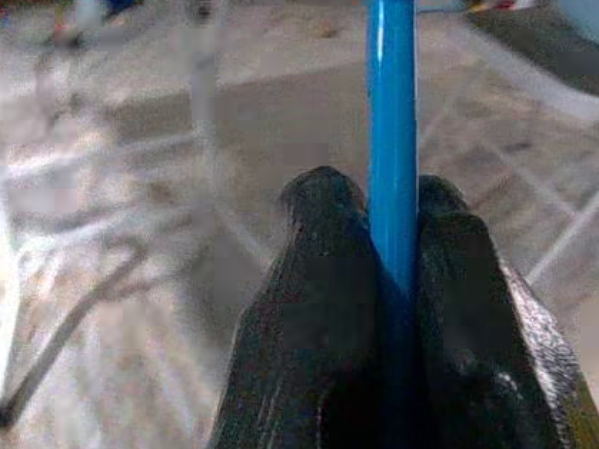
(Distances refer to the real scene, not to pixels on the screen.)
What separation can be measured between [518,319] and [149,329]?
3.233ft

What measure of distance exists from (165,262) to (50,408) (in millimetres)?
320

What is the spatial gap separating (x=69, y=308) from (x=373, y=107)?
3.413 ft

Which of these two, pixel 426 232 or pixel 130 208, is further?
pixel 130 208

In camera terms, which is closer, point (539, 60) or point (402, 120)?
point (402, 120)

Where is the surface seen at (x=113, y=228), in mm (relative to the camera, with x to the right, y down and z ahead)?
(-371, 5, 1179)

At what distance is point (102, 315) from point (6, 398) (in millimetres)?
191

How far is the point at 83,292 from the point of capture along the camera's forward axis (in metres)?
1.053

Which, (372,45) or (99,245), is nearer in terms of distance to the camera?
(372,45)

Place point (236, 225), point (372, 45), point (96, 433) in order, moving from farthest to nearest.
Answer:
point (236, 225) → point (96, 433) → point (372, 45)

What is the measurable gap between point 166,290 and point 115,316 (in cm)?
9.6

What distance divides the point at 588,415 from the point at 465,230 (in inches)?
0.98

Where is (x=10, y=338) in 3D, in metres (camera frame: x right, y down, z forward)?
(-0.427, 0.166, 0.891)

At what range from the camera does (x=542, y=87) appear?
0.926 m

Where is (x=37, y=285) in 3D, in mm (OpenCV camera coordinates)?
(-465, 106, 1062)

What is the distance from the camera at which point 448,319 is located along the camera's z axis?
0.207 ft

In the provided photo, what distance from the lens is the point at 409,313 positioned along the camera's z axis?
70mm

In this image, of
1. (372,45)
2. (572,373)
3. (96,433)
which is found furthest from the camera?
(96,433)

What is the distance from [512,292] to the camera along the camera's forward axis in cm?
6.6

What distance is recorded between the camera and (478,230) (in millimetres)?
74

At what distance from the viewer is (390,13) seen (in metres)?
0.082

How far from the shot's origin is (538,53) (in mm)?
971

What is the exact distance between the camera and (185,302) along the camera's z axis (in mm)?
1042
